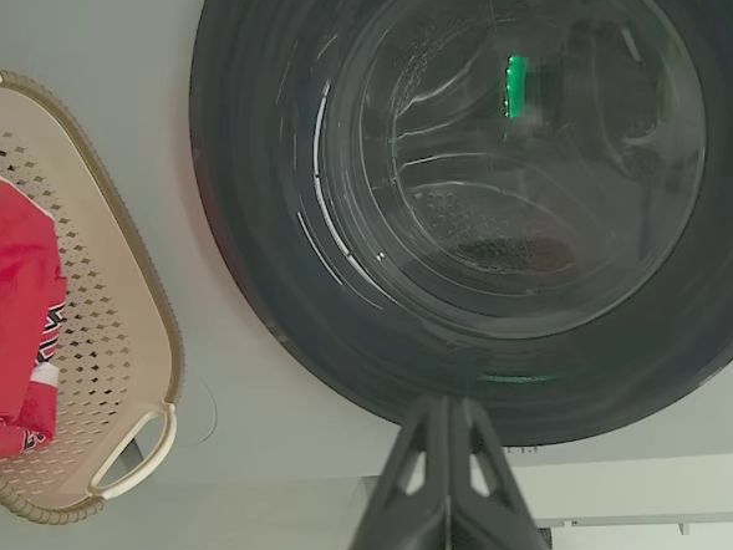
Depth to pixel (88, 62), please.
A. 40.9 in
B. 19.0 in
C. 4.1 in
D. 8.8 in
B
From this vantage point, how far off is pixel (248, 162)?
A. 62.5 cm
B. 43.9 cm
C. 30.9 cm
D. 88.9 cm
B
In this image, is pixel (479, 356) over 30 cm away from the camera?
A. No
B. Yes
B
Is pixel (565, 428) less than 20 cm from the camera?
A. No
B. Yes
A
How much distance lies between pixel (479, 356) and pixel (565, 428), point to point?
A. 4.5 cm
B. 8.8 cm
B
